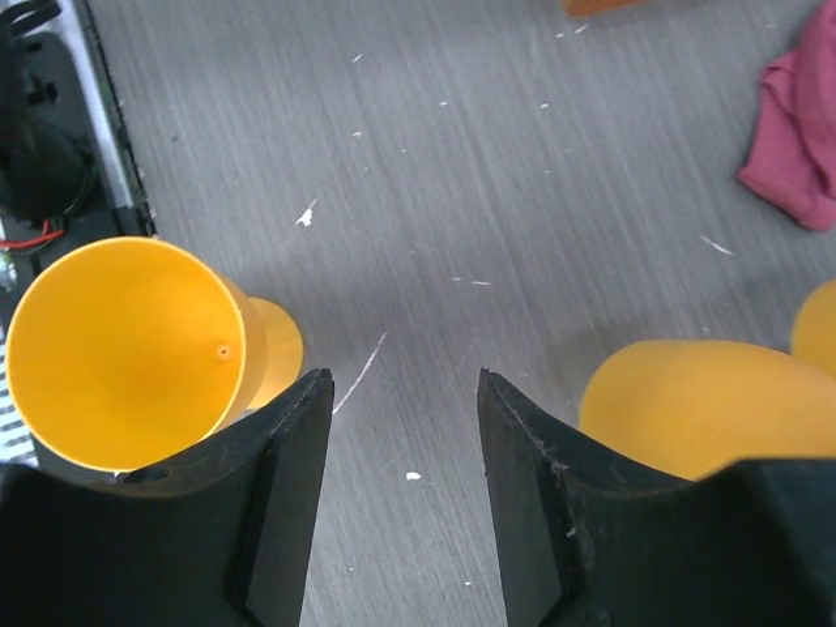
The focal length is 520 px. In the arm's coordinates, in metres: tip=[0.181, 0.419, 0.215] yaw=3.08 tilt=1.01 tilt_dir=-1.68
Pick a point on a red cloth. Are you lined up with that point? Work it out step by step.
Red cloth: at (790, 169)
Spot straight below the gripper: (386, 384)
Error right in the image: about 0.286 m
Error up in the image: about 0.152 m
Image right, in the arm's axes = (cos(yaw), sin(yaw)) = (cos(3.08), sin(3.08)) = (-0.998, 0.062)
Image up, in the arm's axes = (-sin(yaw), cos(yaw)) = (-0.062, -0.998)
Move = error right * image right + error up * image up = 0.286 * (-0.998, 0.062) + 0.152 * (-0.062, -0.998) = (-0.295, -0.134) m
Goal = tip + move = (0.181, 0.419) + (-0.295, -0.134) = (-0.114, 0.285) m
Distance to move = sqrt((-0.295)^2 + (-0.134)^2) = 0.324 m
Lined up (within 0.02 m)? 0.324 >= 0.02, so no
